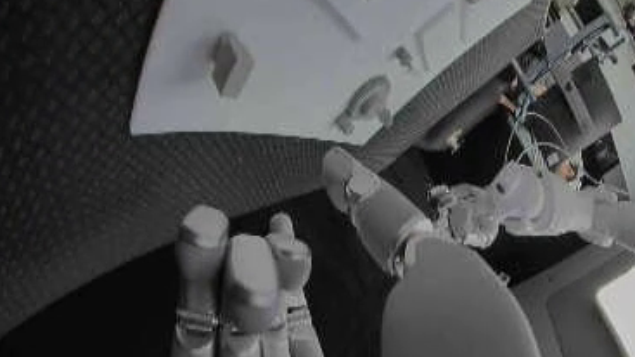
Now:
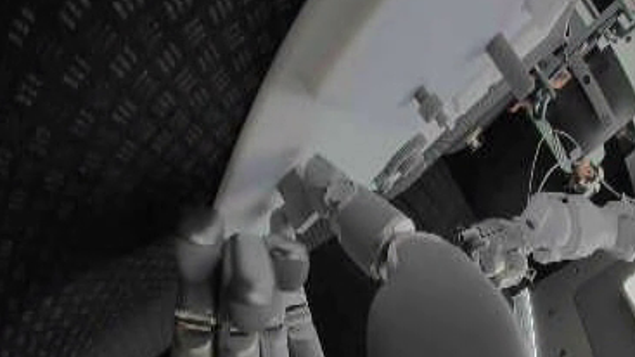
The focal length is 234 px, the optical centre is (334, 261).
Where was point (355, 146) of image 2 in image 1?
[303, 42]
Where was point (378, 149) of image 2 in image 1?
[333, 68]
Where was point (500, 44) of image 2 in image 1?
out of view
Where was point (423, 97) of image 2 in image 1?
out of view
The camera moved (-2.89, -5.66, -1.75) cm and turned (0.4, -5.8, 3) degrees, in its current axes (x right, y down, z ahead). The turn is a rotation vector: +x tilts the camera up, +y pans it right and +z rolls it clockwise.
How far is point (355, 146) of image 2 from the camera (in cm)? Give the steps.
Match in image 1: (303, 42)
Lens distortion: too large to triangulate
Depth ≈ 15.7 cm
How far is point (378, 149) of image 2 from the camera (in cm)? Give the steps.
Match in image 1: (333, 68)
Lens distortion: too large to triangulate
Depth ≈ 20.2 cm
